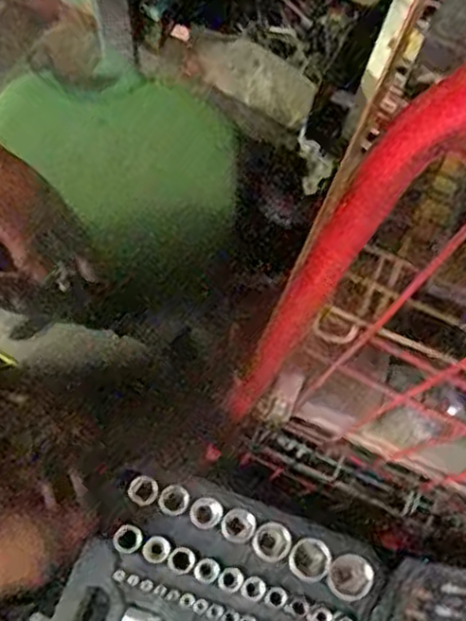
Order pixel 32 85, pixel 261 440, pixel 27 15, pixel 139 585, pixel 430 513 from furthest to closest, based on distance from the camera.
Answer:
pixel 27 15 > pixel 32 85 > pixel 261 440 > pixel 430 513 > pixel 139 585

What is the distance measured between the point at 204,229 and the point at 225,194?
0.225 feet

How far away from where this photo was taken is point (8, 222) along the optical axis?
21.59 inches

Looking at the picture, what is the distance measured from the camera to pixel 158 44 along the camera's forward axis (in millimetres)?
1347

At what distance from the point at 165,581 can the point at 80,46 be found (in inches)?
48.34

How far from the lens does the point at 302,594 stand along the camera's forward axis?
2.274ft

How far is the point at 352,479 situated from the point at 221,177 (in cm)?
53.8

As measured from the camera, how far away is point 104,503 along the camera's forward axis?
2.286 ft

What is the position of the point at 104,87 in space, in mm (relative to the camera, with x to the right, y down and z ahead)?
(-209, -356, 1209)

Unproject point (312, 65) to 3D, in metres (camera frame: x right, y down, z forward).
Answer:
(0.130, -0.408, 1.286)

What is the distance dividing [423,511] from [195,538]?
358mm

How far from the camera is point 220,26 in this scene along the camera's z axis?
1289 millimetres

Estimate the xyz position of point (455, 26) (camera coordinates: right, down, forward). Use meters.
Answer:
(0.295, -0.377, 1.040)

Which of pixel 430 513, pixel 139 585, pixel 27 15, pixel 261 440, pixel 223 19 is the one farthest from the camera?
pixel 27 15

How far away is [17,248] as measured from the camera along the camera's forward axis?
1.817 feet

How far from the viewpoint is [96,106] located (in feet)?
3.924

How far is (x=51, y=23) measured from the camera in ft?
5.087

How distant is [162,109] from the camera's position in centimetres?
122.8

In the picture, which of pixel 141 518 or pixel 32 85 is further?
pixel 32 85

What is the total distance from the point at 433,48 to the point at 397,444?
0.649m

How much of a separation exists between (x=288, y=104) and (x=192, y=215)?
0.881 ft

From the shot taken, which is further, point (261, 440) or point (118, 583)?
point (261, 440)

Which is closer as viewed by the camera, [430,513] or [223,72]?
[430,513]
